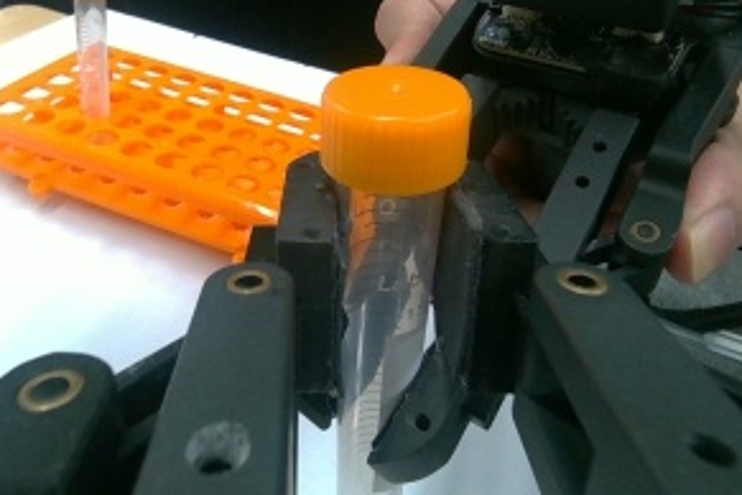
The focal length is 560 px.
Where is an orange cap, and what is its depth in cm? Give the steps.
Position in the image: (396, 105)
Edge pixels: (322, 131), (467, 131)
Size in pixels = 467 - 322 = 145 px
Real size ≈ 2.1 cm
Distance = focal length × real size / size in pixels = 560 × 2.1 / 145 = 8.1 cm
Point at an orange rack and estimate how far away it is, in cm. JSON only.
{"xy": [179, 162], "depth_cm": 31.5}
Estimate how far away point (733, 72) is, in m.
0.113
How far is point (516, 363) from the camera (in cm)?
8.0
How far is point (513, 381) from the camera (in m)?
0.081
